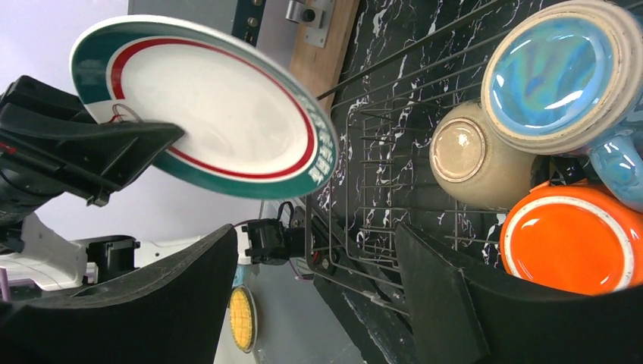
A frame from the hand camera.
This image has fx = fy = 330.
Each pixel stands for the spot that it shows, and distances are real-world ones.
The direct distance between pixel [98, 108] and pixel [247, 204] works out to 722 mm.
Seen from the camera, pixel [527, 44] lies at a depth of 191 mm.
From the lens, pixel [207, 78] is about 234 mm away.
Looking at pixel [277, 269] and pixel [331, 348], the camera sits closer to pixel [331, 348].
